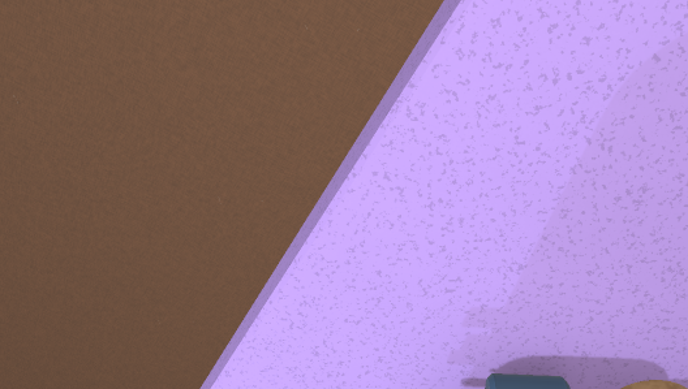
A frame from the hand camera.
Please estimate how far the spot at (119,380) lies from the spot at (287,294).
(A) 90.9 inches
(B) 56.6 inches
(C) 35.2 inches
(B) 56.6 inches
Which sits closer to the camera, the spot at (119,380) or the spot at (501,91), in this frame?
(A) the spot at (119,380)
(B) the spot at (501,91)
(B) the spot at (501,91)
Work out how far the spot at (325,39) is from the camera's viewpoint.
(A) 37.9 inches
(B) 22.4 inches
(A) 37.9 inches
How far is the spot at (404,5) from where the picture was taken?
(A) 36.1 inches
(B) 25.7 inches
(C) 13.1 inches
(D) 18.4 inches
(A) 36.1 inches
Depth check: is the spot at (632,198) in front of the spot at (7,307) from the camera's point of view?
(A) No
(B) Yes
(B) Yes
